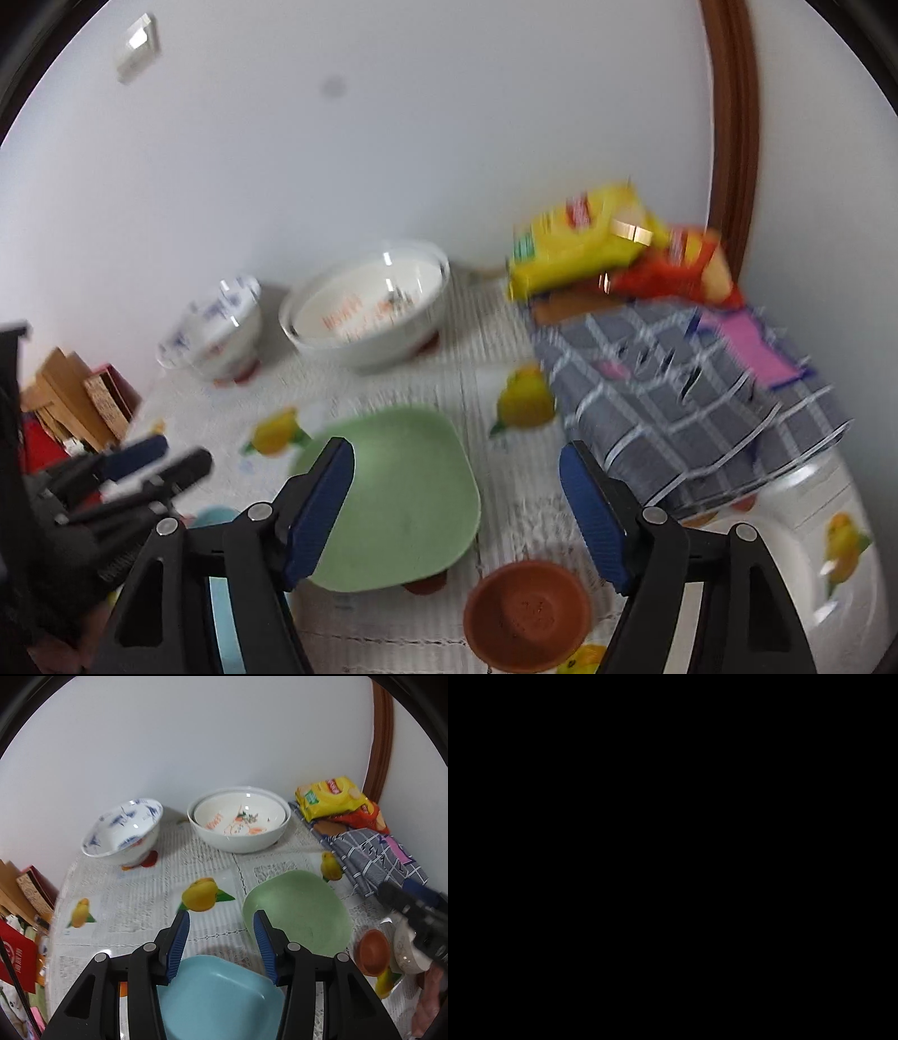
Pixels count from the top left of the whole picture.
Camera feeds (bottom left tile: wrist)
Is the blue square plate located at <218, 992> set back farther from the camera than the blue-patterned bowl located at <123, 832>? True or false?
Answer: False
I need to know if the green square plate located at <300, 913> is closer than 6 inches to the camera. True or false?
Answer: False
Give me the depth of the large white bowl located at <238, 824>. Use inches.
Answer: About 14.2 inches.
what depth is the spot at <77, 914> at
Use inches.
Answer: It's roughly 9.4 inches from the lens.
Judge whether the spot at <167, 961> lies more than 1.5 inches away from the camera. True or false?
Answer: True
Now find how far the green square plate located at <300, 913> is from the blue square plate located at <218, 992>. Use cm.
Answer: I'd say 15.7 centimeters.
